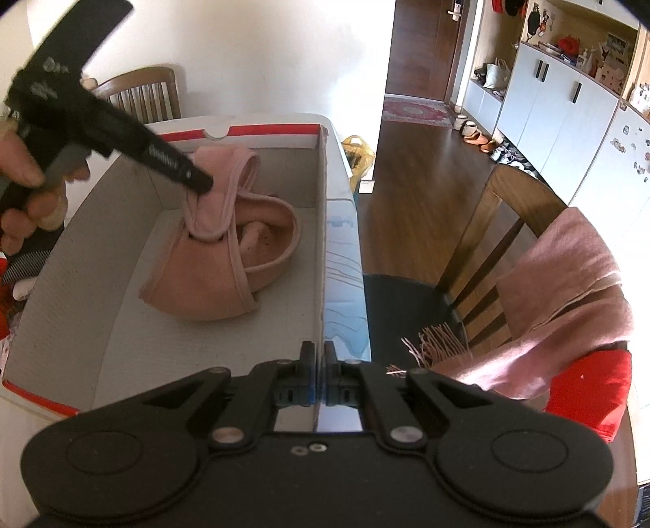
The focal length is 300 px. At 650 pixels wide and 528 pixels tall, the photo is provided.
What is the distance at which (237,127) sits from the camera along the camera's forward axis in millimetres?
263

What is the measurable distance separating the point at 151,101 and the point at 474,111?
99.95 inches

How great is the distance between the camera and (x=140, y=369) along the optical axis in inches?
8.12

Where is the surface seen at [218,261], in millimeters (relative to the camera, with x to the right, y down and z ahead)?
(-75, -12, 223)

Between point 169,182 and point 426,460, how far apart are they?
0.355 metres

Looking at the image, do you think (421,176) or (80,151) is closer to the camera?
(80,151)

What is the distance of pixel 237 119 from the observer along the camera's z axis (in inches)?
20.08

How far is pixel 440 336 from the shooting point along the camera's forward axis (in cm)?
58.5

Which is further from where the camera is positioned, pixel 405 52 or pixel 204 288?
pixel 405 52

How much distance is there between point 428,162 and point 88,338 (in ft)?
6.580

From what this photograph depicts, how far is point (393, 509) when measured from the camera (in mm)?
37

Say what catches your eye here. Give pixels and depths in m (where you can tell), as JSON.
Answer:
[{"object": "pink knitted hat", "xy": [228, 260], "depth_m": 0.224}, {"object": "pink scarf", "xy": [568, 292], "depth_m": 0.302}, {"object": "red cloth", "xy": [589, 389]}, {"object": "wooden chair", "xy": [499, 228], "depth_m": 1.449}]

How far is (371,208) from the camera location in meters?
1.482

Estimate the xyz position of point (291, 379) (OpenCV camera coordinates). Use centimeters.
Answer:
(-0.8, 3.3, 9.5)

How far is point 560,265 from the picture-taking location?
1.069 ft

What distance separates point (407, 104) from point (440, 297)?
242.9cm

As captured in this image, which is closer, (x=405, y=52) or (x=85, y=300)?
(x=85, y=300)

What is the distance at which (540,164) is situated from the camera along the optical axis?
1.495 m
